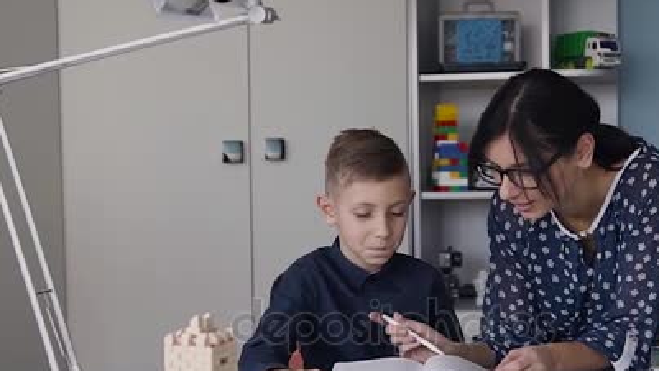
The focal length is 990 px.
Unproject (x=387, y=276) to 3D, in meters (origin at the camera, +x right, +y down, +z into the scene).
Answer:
(0.10, 0.16, 1.73)

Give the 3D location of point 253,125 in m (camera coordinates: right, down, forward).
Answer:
(-0.22, -0.18, 2.95)

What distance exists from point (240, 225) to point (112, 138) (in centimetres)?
48

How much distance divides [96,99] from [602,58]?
151 centimetres

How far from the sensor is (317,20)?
2.90 meters

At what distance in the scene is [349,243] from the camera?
5.52 ft

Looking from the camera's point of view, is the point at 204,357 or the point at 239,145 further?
the point at 239,145

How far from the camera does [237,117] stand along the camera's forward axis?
2953 millimetres

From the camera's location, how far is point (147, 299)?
303 centimetres

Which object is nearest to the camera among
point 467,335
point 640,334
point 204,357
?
point 204,357

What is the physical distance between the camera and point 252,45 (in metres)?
2.94

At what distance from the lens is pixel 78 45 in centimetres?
309

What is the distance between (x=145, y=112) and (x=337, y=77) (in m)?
0.60

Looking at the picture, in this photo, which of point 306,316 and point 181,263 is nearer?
point 306,316

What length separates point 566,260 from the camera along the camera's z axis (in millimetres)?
1660

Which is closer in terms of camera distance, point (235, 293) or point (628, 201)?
point (628, 201)

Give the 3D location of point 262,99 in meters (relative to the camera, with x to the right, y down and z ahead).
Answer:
(-0.20, -0.25, 2.94)

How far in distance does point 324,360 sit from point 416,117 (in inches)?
52.4

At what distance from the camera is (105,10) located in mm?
3072

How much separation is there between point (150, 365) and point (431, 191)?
3.31 ft

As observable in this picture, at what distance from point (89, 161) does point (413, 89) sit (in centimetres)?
102

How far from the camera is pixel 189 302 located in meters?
3.00

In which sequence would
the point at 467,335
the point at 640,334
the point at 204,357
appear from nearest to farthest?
the point at 204,357
the point at 640,334
the point at 467,335
